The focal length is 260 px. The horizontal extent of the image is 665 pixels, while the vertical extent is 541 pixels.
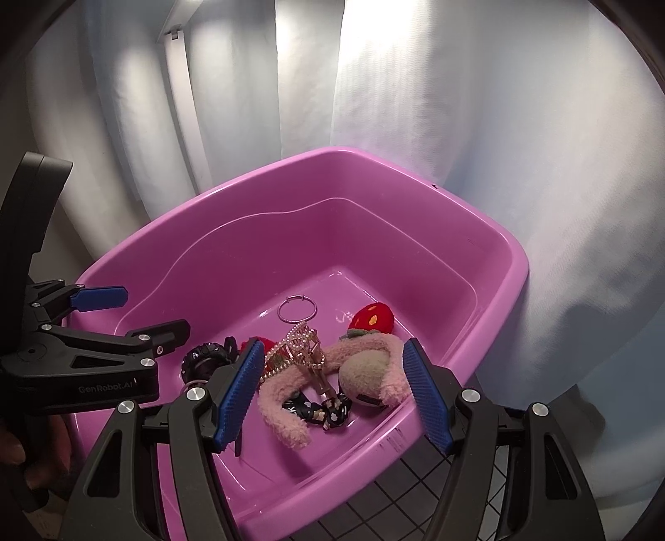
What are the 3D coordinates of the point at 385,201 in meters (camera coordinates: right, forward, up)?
(0.055, 0.261, 0.088)

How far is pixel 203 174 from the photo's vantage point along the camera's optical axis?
1.174 feet

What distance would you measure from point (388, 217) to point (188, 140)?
31.9 centimetres

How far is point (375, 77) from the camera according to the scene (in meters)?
0.182

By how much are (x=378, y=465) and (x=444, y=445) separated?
36 millimetres

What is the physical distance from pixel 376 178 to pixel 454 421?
24.5 cm

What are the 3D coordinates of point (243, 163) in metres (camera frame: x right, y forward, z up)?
(-0.158, 0.395, 0.211)

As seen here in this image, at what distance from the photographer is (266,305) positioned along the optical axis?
34.5 cm

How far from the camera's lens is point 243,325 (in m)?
0.330

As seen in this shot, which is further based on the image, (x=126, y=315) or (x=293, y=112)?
(x=293, y=112)

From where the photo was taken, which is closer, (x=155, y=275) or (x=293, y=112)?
(x=155, y=275)

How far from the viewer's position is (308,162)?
0.259m

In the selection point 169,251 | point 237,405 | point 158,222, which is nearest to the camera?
point 237,405

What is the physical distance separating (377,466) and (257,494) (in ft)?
0.676

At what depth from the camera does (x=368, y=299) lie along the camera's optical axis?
1.154 feet

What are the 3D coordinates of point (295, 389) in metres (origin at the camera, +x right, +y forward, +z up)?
(-0.041, 0.255, -0.112)

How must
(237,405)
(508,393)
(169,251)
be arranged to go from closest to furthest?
(237,405), (508,393), (169,251)

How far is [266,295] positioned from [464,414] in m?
0.303

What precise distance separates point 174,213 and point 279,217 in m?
0.121

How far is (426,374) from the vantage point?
0.088m

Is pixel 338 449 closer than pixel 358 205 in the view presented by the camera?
Yes

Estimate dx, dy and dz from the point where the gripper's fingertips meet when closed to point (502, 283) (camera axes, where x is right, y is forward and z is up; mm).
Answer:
(108, 11, 37)

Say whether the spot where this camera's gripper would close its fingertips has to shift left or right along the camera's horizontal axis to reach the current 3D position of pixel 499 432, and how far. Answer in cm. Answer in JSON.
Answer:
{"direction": "right", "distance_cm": 5.3}

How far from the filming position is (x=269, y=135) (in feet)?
1.279

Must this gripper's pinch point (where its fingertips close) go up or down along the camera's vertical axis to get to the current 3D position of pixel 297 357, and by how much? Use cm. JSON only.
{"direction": "down", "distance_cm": 4.1}

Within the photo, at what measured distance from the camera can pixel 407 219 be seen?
249 mm

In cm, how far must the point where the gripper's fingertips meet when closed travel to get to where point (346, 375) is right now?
11.6
